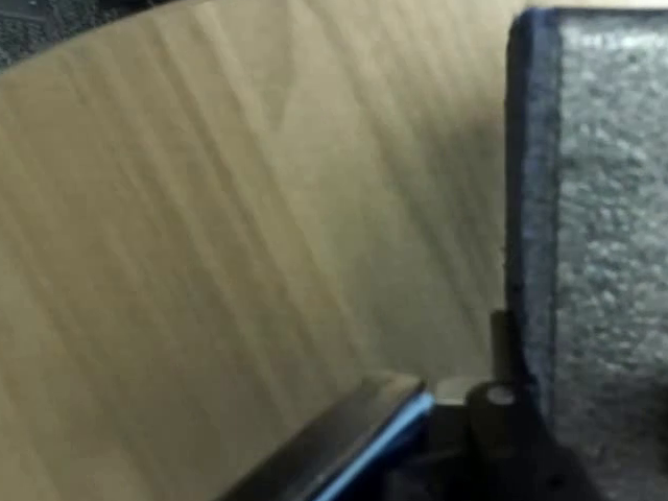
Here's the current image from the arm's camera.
**Question:** Is the spot at (403, 134) nearer than 400 mm to the camera or not?
**Answer:** Yep

**Question:** Which is farther out, the spot at (301, 474) or the spot at (160, 191)?
**Answer:** spot at (160, 191)

**Question:** What's the distance to the spot at (459, 86) from the camera position (millimeters)? Digits only.
**Answer:** 240

**Question:** How far away from the viewer does the spot at (618, 309) sit (millimeters)? Digits only.
**Answer:** 137

**Question:** what is distance of the spot at (410, 38) to the camera
[millimeters] Digits only.
**Answer:** 241

**Question:** I want to know how far the spot at (403, 134) is from the spot at (410, 38). [millimeters] Digits only.
**Answer:** 29

**Question:** Checking: how far is the spot at (304, 319) from my camera right now (millimeters)? Digits only.
**Answer:** 264

**Question:** Please give distance of the spot at (618, 309) from the spot at (304, 319). [millimeters] Digits only.
**Answer:** 142

